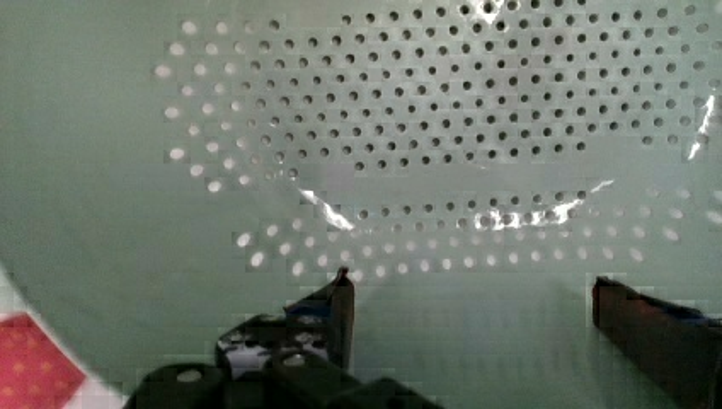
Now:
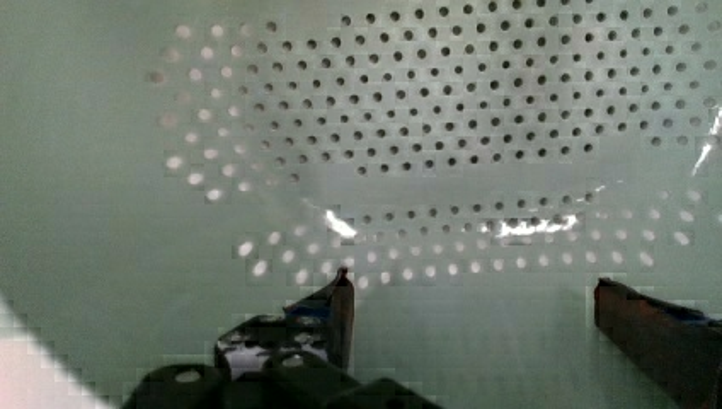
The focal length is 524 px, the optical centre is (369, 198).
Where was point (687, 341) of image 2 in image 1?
on the gripper
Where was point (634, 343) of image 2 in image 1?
on the gripper
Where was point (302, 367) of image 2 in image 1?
on the gripper
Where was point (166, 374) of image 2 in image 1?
on the gripper
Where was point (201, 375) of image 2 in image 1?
on the gripper
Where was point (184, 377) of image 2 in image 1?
on the gripper
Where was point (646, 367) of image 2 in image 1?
on the gripper
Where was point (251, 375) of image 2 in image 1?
on the gripper
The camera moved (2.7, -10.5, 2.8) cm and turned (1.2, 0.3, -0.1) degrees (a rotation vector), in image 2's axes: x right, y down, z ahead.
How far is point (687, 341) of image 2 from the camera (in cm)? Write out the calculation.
Match in image 1: it moves with the camera, so can't triangulate
Depth by eye: about 12.5 cm
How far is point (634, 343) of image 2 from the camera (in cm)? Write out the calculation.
Match in image 1: it moves with the camera, so can't triangulate
Depth by eye: about 15.0 cm
